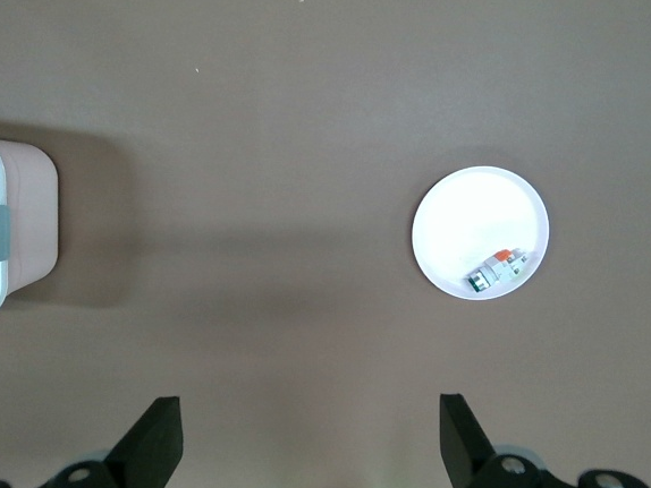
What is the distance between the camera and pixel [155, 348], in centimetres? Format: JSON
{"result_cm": 67.5}

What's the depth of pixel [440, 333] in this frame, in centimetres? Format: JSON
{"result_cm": 63.6}

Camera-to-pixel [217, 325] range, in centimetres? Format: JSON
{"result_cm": 66.1}

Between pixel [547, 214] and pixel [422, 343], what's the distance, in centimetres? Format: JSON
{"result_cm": 25.1}

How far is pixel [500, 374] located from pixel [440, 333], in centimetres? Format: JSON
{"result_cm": 11.1}

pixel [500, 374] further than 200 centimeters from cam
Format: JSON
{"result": false}

